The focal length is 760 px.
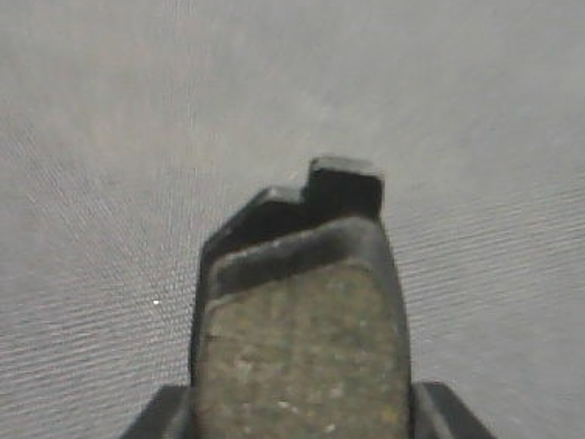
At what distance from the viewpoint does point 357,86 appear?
321 mm

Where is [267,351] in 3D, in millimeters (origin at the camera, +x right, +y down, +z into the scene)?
(-4, 19, 110)

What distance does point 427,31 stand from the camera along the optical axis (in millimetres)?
338

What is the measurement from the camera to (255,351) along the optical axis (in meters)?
0.110

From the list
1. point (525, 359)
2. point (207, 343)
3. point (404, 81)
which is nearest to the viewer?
point (207, 343)

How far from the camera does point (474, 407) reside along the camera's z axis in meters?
0.290

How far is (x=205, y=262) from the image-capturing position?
0.119 m

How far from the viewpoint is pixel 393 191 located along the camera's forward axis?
12.19 inches

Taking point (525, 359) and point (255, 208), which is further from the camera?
point (525, 359)

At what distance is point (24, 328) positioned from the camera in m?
0.261

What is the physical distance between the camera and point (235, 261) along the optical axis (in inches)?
4.46

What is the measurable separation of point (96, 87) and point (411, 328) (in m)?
0.152

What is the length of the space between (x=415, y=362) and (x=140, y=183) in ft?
0.406

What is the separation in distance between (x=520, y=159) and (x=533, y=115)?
0.023 metres

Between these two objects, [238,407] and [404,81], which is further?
[404,81]

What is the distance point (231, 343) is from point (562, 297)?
0.776 feet

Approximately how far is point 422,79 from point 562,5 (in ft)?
0.284

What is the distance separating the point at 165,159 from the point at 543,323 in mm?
164

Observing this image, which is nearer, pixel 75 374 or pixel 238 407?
pixel 238 407

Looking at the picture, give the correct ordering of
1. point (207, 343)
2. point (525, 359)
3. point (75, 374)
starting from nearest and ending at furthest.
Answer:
point (207, 343) < point (75, 374) < point (525, 359)

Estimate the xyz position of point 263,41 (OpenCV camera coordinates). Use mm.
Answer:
(-12, -73, 317)

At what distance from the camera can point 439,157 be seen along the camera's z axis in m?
0.319

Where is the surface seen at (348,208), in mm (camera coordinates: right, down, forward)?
(8, -2, 113)
